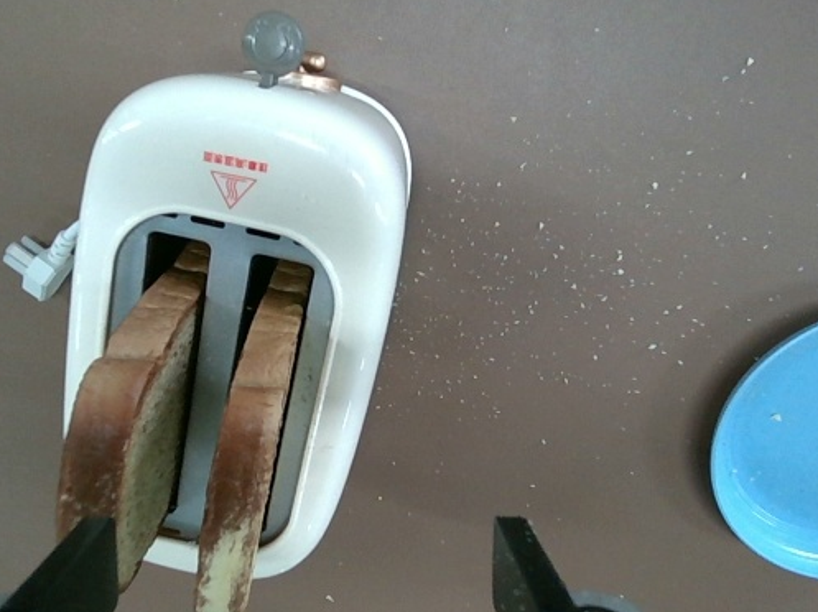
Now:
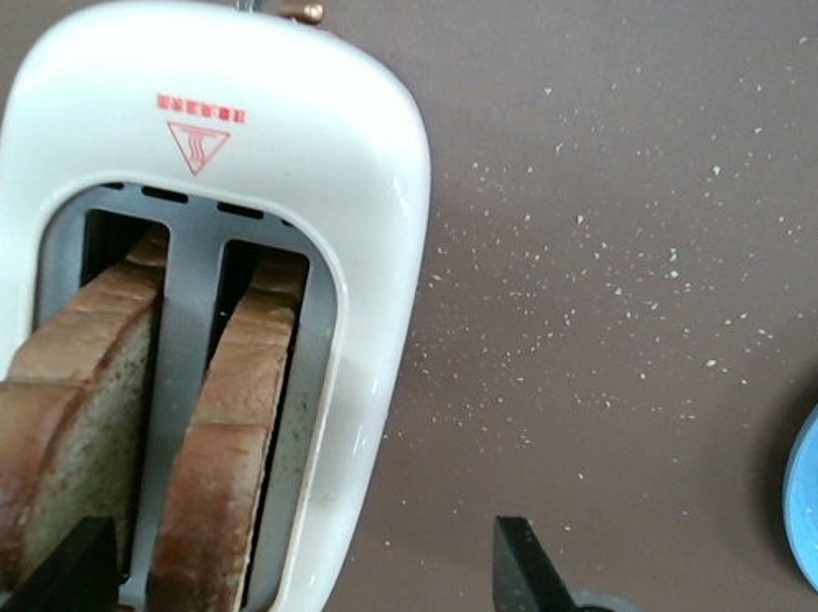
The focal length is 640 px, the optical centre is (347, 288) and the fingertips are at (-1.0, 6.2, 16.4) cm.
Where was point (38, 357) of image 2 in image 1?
[125, 341]
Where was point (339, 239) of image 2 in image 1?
[336, 255]
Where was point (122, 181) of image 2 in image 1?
[177, 212]
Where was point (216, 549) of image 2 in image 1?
[252, 467]
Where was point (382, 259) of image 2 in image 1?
[368, 270]
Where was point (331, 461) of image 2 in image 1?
[330, 419]
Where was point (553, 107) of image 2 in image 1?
[518, 132]
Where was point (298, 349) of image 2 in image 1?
[305, 335]
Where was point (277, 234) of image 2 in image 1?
[290, 251]
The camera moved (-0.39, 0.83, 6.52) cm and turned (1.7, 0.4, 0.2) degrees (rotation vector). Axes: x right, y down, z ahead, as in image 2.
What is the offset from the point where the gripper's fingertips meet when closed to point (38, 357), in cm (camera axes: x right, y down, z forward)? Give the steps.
Match in image 1: (125, 341)
Lens distortion: small
With the camera's turn undone = (125, 341) rotated by (-1.7, -0.4, -0.2) degrees = (120, 361)
Parallax in x = 120 − 38 = 82 px
Pixels from centre = 120 − 347 = -227 px
Depth = (focal length × move right − pixels from centre × move ahead) ÷ parallax = (640 × (-0.39) − (-227) × 6.52) ÷ 82 = (-249.6 − (-1480.04)) ÷ 82 = 1230.44 ÷ 82 = 15.0 cm
Right of the camera = (x − centre x) × depth ÷ focal length = (38 − 347) × 15.0 ÷ 640 = -7.2 cm
Down from the camera = (y − centre y) × depth ÷ focal length = (357 − 288) × 15.0 ÷ 640 = 1.6 cm
From the fingertips = (right, down, depth) − fingertips = (-7.2, 1.6, 15.0) − (-1.0, 6.2, 16.4) = (-6.2, -4.6, -1.4) cm
Between the fingers? no
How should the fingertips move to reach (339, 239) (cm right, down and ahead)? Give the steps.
Match in image 1: (336, 255)
Lens distortion: small
With the camera's turn undone = (336, 255) rotated by (-1.7, -0.4, -0.2) degrees = (331, 274)
Parallax in y = 274 − 239 = 35 px
Pixels from centre = 274 − 288 = -14 px
Depth = (focal length × move down − pixels from centre × move ahead) ÷ parallax = (640 × 0.83 − (-14) × 6.52) ÷ 35 = (531.2 − (-91.28)) ÷ 35 = 622.48 ÷ 35 = 17.8 cm
Right of the camera = (x − centre x) × depth ÷ focal length = (339 − 347) × 17.8 ÷ 640 = -0.2 cm
Down from the camera = (y − centre y) × depth ÷ focal length = (239 − 288) × 17.8 ÷ 640 = -1.4 cm
From the fingertips = (right, down, depth) − fingertips = (-0.2, -1.4, 17.8) − (-1.0, 6.2, 16.4) = (0.8, -7.6, 1.4) cm
Between the fingers? no
